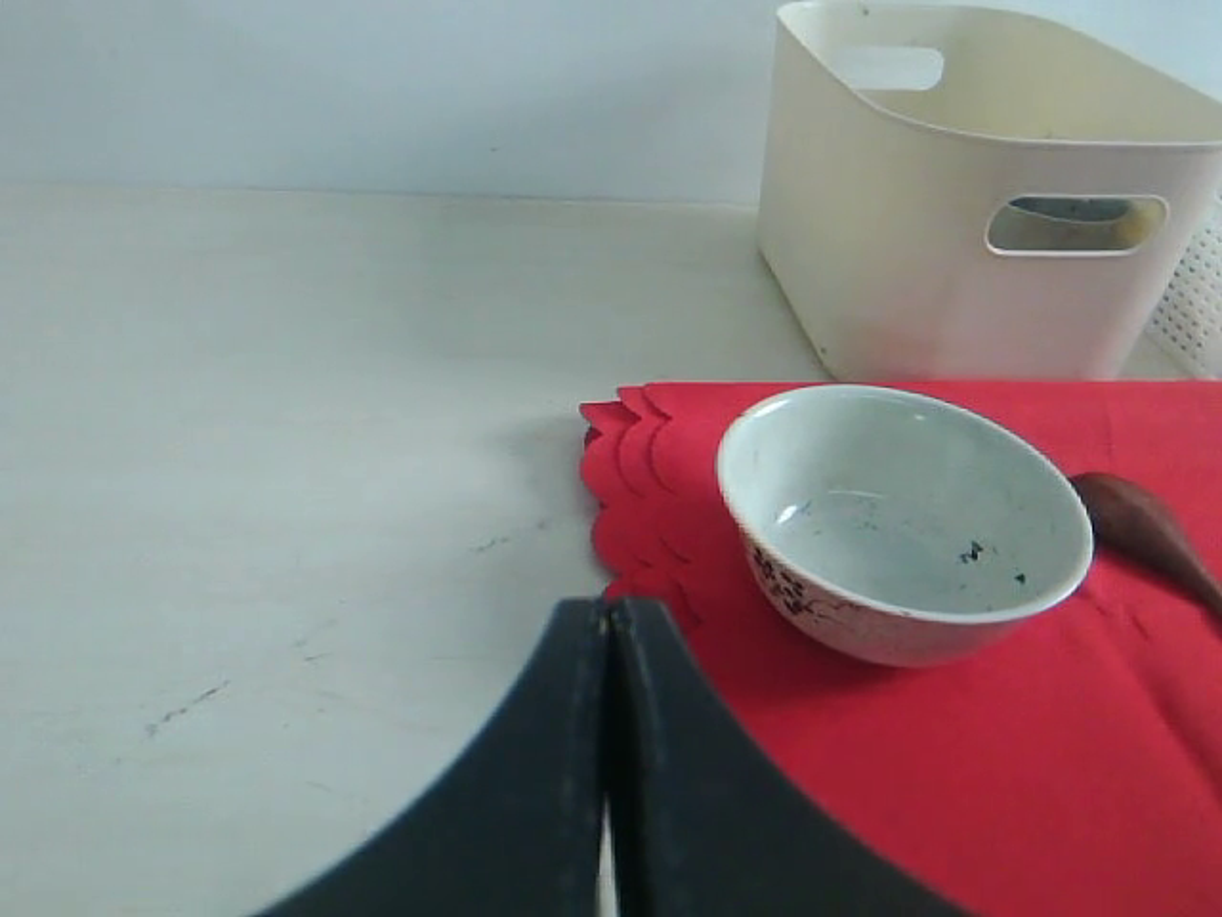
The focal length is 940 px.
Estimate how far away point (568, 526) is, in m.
0.379
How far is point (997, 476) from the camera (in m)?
0.334
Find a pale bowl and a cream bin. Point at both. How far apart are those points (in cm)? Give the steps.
Pale bowl: at (902, 518), depth ≈ 35.6 cm
Cream bin: at (993, 191), depth ≈ 38.0 cm
Difference across the image ≈ 13.6 cm
Depth difference = 38.0 - 35.6 = 2.4 cm
Straight-line distance = sqrt(difference across the image^2 + depth difference^2) = sqrt(13.6^2 + 2.4^2) = 13.8 cm
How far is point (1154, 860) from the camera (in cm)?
26.4
